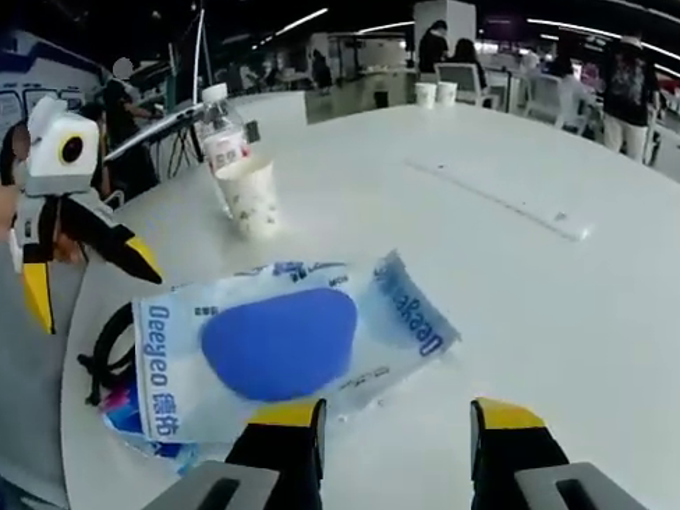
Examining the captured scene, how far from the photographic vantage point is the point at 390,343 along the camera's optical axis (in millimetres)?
182

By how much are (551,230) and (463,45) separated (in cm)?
300.7

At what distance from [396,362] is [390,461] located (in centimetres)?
6.0

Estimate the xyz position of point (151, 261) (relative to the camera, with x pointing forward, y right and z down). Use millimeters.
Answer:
(213, -162, 3)

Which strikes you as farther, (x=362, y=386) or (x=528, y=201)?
(x=528, y=201)

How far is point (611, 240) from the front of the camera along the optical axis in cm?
23.4

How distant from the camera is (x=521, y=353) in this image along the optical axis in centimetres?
16.4

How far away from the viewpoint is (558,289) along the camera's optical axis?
0.200 meters

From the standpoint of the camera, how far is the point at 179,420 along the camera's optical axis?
0.484 feet

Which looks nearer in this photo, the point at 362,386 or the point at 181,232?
the point at 362,386

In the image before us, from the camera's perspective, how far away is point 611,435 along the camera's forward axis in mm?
95

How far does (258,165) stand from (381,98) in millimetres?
4913

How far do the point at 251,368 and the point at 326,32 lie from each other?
230.53 inches

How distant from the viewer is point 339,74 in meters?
4.728

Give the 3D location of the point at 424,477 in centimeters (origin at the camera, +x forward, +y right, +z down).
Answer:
(11.8, 3.9, 11.7)

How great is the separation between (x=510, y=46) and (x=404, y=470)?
12.392ft

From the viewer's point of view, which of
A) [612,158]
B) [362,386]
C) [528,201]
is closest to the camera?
[362,386]

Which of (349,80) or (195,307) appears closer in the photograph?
(195,307)

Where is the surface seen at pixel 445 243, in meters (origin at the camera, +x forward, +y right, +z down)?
(0.273, 0.101, -0.012)

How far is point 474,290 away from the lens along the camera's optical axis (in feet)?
0.717

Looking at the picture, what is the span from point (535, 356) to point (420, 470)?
111 millimetres

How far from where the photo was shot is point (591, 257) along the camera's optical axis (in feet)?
0.724

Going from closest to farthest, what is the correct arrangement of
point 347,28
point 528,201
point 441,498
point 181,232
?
point 441,498 < point 528,201 < point 181,232 < point 347,28
